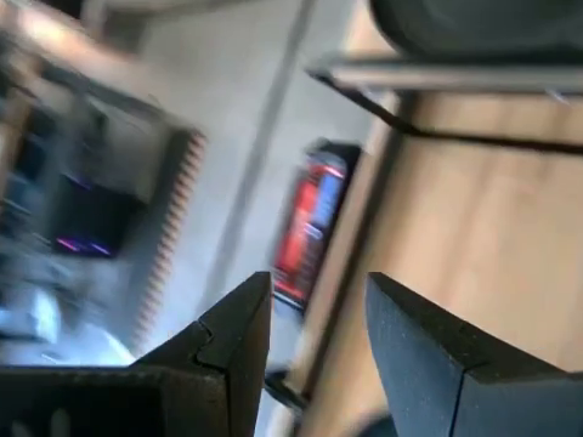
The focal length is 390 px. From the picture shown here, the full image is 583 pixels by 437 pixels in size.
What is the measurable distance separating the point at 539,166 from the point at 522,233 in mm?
60

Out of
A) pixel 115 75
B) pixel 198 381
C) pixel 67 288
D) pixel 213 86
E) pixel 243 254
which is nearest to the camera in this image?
pixel 198 381

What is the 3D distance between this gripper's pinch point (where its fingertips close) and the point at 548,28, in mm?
201

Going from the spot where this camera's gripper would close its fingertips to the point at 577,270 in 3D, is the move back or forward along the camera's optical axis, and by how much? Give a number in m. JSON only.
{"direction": "forward", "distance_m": 0.196}

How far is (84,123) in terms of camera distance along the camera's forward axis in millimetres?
2759

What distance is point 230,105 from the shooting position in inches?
91.31

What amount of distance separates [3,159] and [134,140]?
87.8 cm

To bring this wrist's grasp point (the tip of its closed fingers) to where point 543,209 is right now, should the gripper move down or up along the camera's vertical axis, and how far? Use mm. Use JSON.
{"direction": "up", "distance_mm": 28}

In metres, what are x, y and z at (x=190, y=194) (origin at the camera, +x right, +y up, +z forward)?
(-0.626, 0.146, 2.420)

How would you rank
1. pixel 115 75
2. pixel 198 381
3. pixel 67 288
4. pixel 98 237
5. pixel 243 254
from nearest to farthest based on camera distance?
pixel 198 381
pixel 243 254
pixel 98 237
pixel 67 288
pixel 115 75

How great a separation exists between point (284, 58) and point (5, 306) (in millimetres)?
3321

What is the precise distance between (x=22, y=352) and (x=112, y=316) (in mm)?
1655

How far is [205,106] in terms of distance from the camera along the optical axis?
250.6cm

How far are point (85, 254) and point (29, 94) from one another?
1078mm

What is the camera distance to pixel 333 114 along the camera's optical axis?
1733 mm

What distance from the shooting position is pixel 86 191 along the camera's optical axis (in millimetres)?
2565

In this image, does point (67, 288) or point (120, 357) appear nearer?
point (120, 357)

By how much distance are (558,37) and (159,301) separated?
2.49m

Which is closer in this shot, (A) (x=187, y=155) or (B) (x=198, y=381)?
(B) (x=198, y=381)

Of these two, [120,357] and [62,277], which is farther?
[62,277]

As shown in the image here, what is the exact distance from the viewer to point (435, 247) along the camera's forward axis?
38.8cm

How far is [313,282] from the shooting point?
1074mm

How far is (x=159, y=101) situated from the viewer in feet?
9.76

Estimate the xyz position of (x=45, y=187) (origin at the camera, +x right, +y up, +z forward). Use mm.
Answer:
(-1666, 210, 2624)

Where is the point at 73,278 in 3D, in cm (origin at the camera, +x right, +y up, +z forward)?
(-188.3, -51.8, 334.7)

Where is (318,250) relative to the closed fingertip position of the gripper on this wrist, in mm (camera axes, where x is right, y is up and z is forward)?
(66, -68, 976)

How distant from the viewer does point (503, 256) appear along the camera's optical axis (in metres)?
0.34
